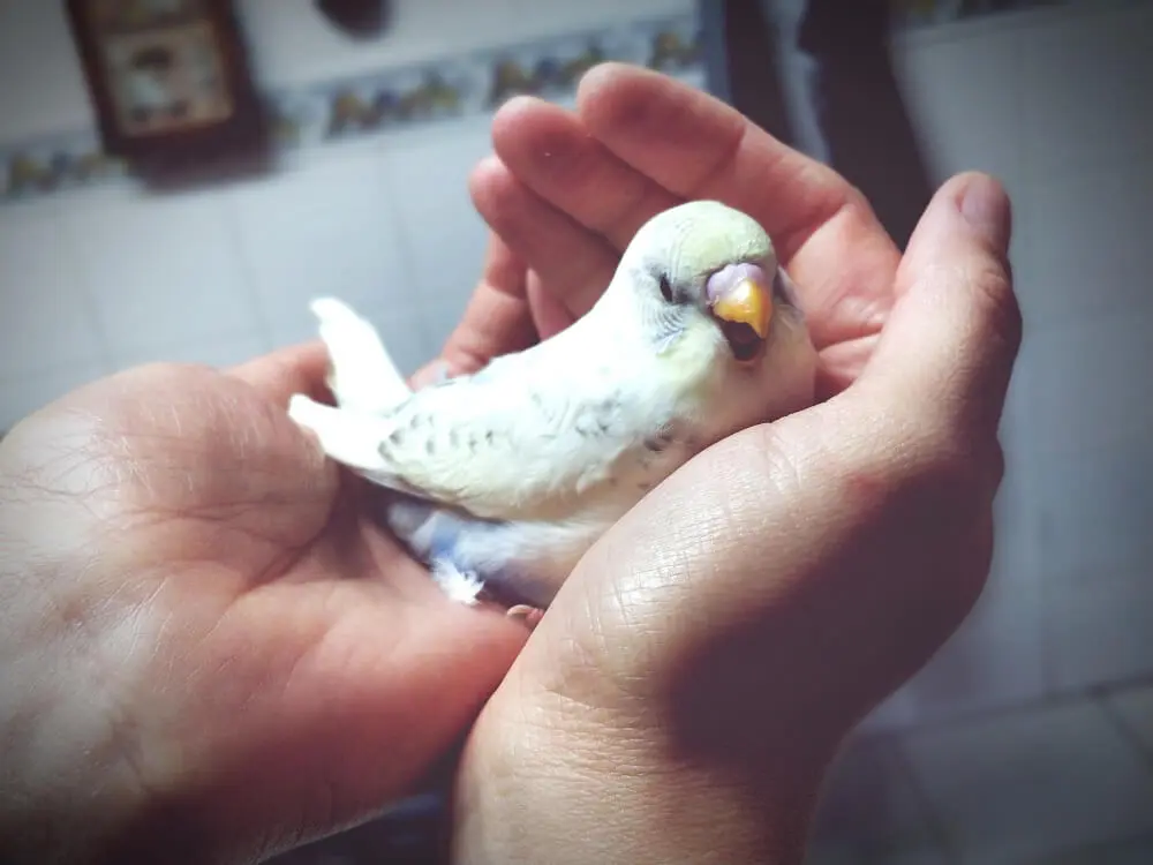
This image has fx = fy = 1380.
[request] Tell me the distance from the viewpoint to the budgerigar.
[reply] approximately 270 mm
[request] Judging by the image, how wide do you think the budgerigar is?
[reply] approximately 37 mm
